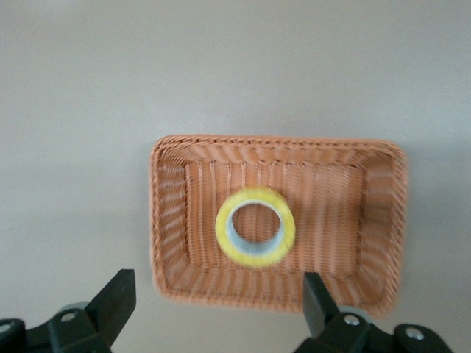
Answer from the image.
To be in line with the brown wicker basket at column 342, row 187, the fingertips should slide 17 centimetres to the right.
The remaining forward travel before the fingers are even with the tape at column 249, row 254 is 24 centimetres.
Compared with the fingertips, the tape sits off to the side by 3 centimetres to the right.
